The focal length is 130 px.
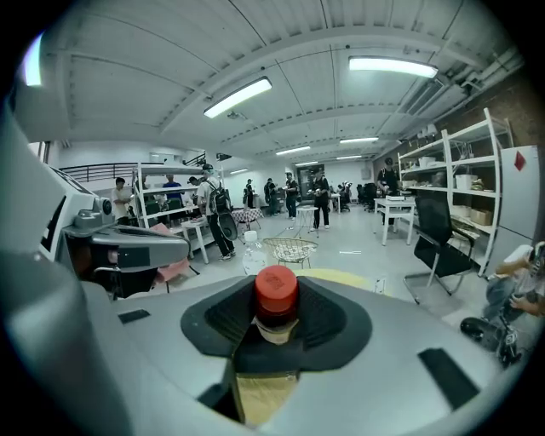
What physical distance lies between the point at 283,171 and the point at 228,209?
3.758m

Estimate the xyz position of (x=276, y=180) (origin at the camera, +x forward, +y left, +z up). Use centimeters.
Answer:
(534.1, -1.2, 144.1)

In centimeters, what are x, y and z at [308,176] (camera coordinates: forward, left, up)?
(544.8, -143.8, 164.6)

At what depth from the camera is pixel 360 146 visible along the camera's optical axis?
14.604ft

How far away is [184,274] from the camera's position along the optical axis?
180.0 centimetres

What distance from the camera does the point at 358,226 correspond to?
3.109 m

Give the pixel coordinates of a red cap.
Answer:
(277,292)

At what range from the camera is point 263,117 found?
8.845ft

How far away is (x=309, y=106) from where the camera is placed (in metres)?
2.320

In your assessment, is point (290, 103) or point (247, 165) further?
point (247, 165)

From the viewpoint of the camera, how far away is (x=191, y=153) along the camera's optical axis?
21.691 feet

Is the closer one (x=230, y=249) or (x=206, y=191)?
(x=206, y=191)

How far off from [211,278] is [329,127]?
15.402 ft

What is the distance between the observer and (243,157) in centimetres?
480.8

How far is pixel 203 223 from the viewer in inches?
83.52

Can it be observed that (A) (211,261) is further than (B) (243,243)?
No

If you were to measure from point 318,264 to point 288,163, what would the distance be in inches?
184.50

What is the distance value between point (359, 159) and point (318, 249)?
4.814 metres
